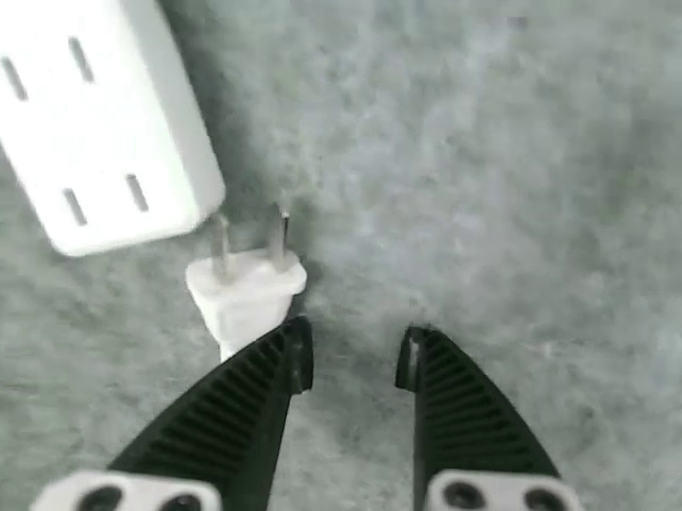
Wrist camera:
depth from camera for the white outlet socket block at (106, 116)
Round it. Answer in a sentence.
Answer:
The picture puts the white outlet socket block at (106, 116) at a depth of 8 centimeters.
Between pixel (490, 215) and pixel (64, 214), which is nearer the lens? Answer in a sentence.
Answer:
From the camera's viewpoint, the closer of pixel (64, 214) and pixel (490, 215) is pixel (64, 214).
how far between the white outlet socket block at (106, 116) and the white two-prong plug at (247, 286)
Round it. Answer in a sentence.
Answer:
The white two-prong plug at (247, 286) lies at a distance from the white outlet socket block at (106, 116) of about 5 centimeters.
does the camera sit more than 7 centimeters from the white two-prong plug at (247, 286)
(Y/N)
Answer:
Y
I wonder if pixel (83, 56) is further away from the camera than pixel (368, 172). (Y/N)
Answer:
N
